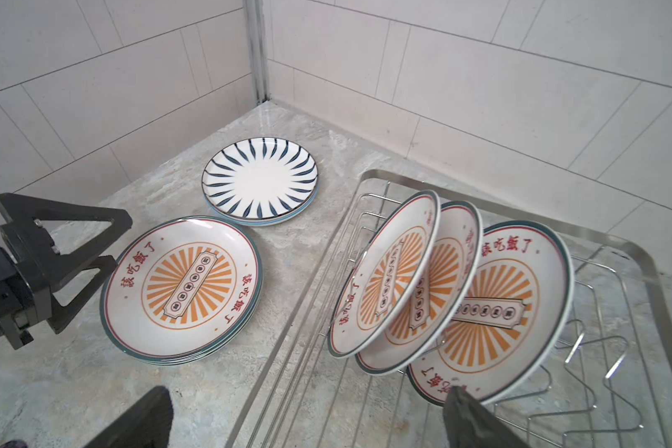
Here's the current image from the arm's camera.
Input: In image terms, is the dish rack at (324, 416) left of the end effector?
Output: no
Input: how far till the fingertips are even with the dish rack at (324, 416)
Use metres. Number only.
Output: 0.130
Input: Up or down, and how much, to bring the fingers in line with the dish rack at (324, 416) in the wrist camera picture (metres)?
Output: down 0.206
